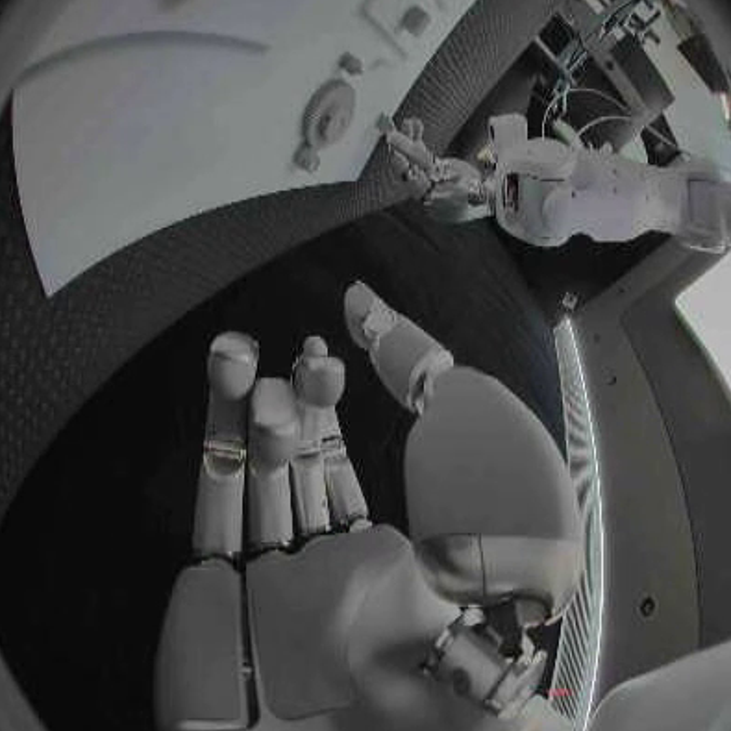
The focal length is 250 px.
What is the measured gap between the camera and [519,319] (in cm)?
197.5

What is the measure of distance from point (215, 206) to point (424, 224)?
5.008 feet

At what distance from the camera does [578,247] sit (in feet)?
7.179

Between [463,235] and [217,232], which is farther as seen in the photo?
[463,235]

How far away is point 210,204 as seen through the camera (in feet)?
0.545

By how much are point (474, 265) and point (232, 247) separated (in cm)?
185.7

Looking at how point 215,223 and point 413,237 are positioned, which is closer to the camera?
point 215,223

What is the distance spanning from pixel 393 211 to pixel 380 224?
168 millimetres

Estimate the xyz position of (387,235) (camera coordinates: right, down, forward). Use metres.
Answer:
(0.111, -0.530, 1.210)

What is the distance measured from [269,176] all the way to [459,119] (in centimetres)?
56.4

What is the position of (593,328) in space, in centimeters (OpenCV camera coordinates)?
(271.0, -40.0, 222.6)

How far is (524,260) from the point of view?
2540 millimetres

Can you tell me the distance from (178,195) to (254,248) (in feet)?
0.465

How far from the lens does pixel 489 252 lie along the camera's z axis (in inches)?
80.34

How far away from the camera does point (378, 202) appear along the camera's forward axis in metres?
0.526

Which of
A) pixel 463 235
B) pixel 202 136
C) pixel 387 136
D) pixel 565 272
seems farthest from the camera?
pixel 565 272

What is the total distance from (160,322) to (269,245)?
0.507ft

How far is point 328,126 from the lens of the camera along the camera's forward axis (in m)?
0.186

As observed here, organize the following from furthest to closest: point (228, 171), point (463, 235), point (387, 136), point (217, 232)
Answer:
point (463, 235) > point (387, 136) > point (217, 232) > point (228, 171)

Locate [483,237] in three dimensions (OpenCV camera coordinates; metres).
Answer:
(1.105, -0.977, 2.089)

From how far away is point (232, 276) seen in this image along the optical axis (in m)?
0.271

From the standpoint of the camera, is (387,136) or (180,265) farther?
(387,136)

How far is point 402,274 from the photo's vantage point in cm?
117.1
